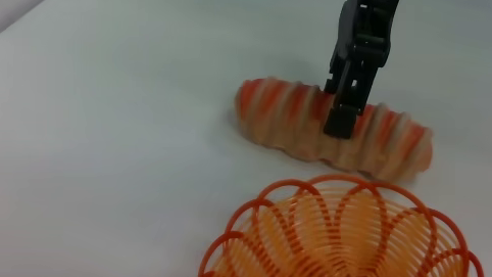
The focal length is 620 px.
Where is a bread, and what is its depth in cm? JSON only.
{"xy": [286, 117], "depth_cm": 43.9}
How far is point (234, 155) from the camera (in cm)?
44.5
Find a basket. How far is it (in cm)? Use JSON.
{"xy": [342, 248], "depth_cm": 35.5}
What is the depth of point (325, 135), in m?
0.429
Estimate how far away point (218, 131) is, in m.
0.467
